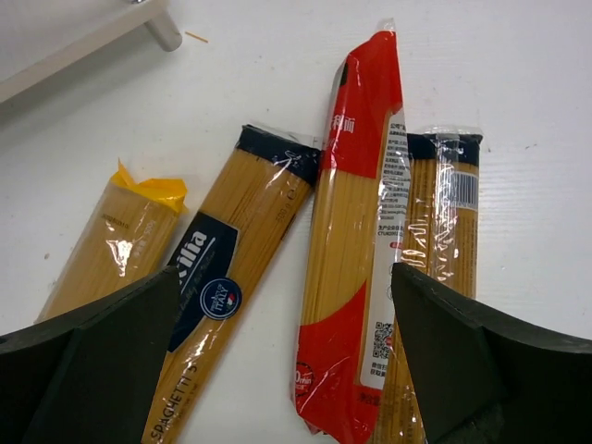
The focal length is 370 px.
Operator: Tell me the name of whichever is closer to the gripper's fingertips, the red-ended bag at 356,184 or the shelf leg at 166,32.
Robot: The red-ended bag
Operator: Say right or left: where are the gripper jaws relative to the orange-brown pack at 445,222 in the photo?
Robot: Left
Operator: Toward the shelf leg at 166,32, does the orange-brown pack at 445,222 need to move up or down in the image?
Robot: Up
